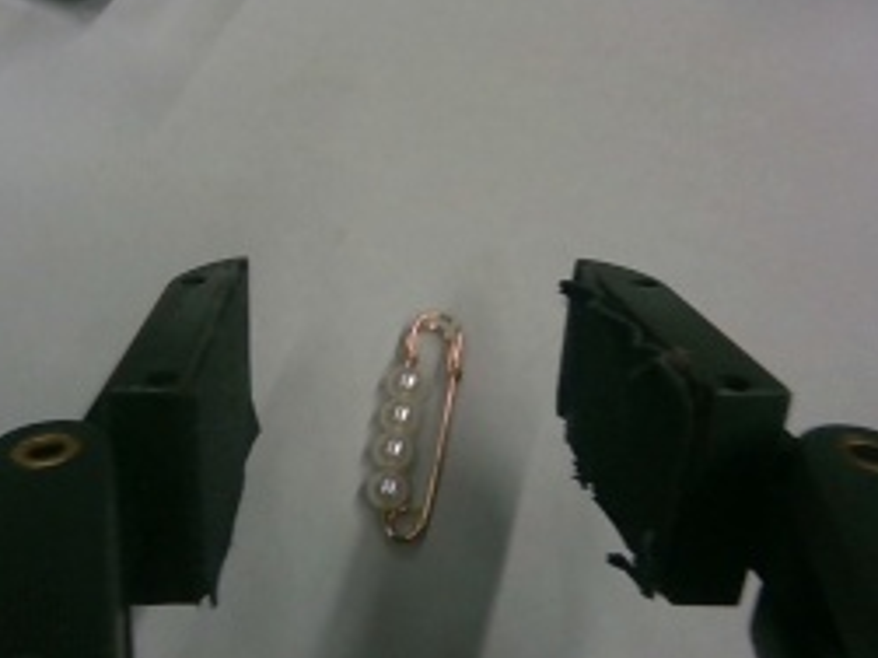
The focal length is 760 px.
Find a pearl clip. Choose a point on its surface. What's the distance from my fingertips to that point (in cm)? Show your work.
Where the fingertips would meet: at (404, 345), depth: about 11.4 cm
Pearl clip: at (404, 386), depth: about 12.4 cm
Ahead = object depth - fingertip depth = 12.4 - 11.4 = 1.0 cm
Right of the fingertips: about 0.1 cm
Down from the fingertips: about 0.8 cm
Straight-line distance = sqrt(ahead^2 + right^2 + down^2) = sqrt(1.0^2 + 0.1^2 + 0.8^2) = 1.3 cm
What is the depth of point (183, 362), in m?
0.07
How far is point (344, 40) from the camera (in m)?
0.16
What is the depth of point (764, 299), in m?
0.14
